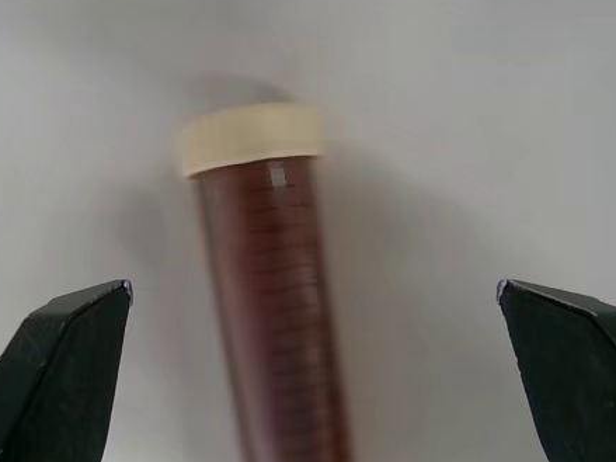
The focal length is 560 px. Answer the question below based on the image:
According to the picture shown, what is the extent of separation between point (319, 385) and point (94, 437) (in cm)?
5.8

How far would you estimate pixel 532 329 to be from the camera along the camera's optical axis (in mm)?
93

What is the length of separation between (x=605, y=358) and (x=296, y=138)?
0.071m

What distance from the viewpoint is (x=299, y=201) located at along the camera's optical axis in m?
0.121

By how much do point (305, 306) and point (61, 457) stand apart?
6.5cm

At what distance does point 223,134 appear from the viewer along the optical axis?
117 mm

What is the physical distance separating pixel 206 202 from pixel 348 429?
0.066 meters

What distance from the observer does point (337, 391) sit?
13.1cm

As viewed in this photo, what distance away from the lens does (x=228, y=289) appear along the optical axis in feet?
0.410

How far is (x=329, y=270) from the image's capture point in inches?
5.45

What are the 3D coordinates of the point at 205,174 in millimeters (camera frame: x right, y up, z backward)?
(-23, 12, -123)

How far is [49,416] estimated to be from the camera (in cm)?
6.4

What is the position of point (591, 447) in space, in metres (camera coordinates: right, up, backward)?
(0.039, -0.030, -0.077)

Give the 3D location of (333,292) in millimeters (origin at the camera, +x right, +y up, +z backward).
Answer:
(6, -16, -138)

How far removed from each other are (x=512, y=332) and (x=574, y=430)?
0.022 metres

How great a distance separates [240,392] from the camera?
0.127 meters

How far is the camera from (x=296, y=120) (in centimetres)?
11.9

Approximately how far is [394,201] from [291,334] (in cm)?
4.2
